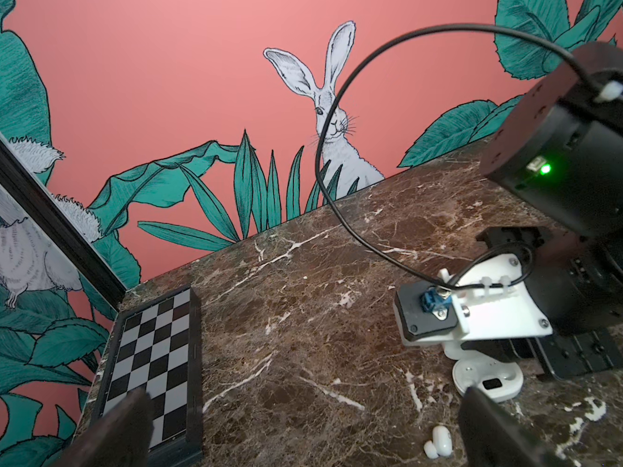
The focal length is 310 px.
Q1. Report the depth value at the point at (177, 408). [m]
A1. About 0.354 m.

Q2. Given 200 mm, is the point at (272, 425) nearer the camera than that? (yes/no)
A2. No.

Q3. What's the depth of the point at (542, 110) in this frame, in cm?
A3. About 15.0 cm.

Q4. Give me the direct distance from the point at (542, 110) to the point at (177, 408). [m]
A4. About 0.408 m.

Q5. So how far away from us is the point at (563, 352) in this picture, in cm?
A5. About 21.1 cm.

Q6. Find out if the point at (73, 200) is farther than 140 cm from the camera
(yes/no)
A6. No.

